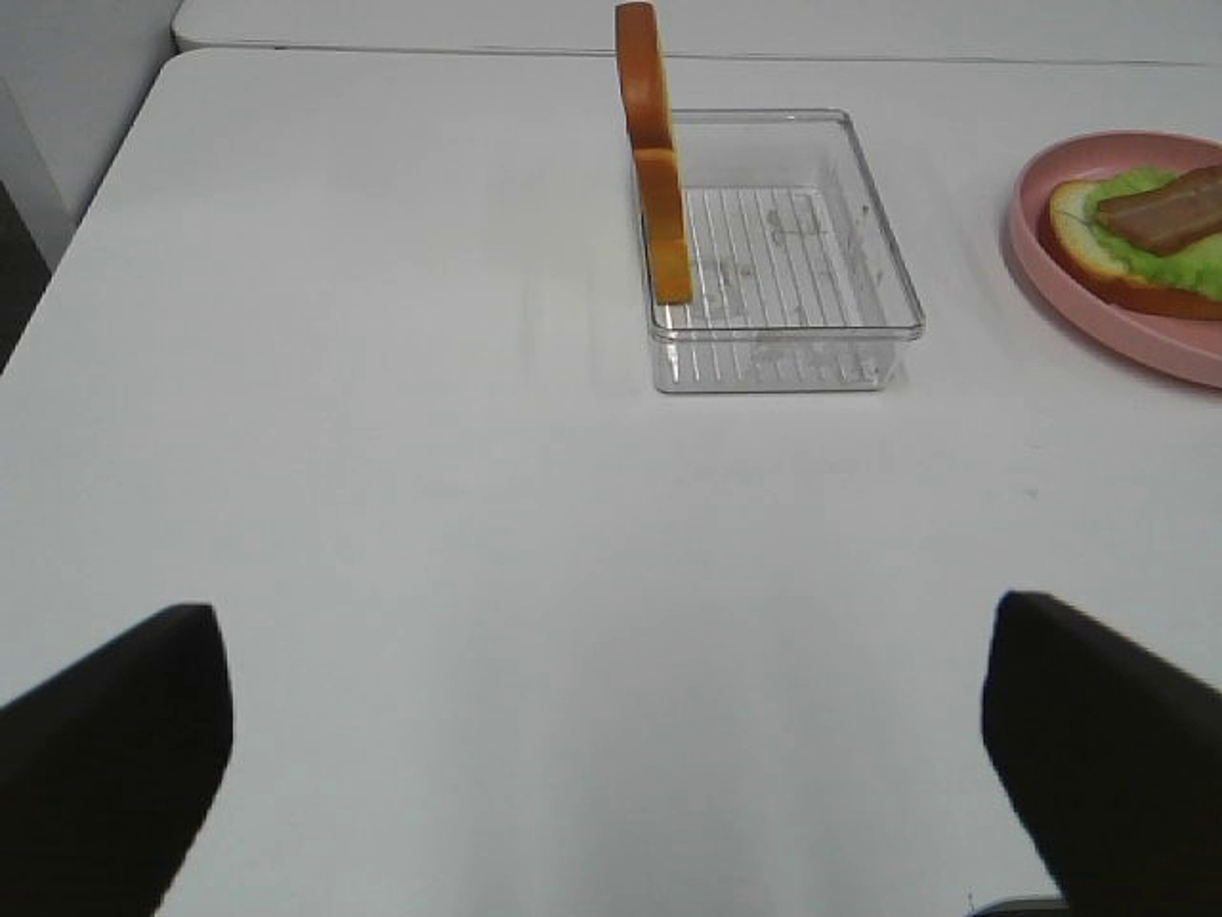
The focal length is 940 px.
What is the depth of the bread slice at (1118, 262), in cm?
53.6
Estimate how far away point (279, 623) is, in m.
0.39
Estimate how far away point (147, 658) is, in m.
0.10
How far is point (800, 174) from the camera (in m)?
0.59
